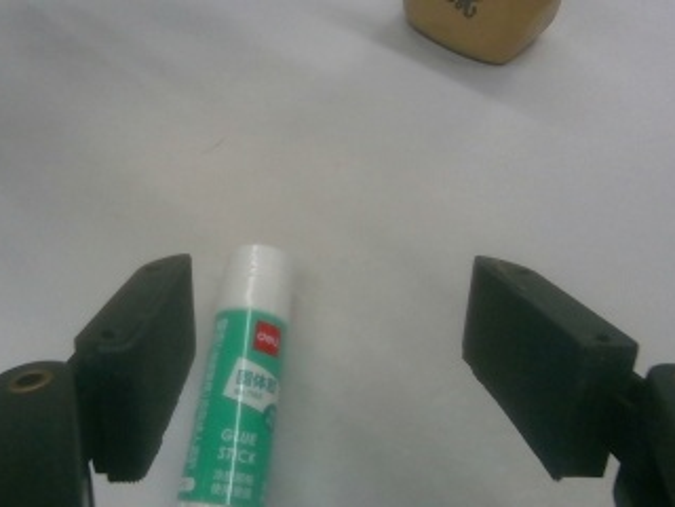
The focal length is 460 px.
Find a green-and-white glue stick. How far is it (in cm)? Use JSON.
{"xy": [228, 457], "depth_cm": 12.5}
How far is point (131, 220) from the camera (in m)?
0.201
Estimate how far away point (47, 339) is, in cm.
17.1
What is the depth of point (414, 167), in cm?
21.7
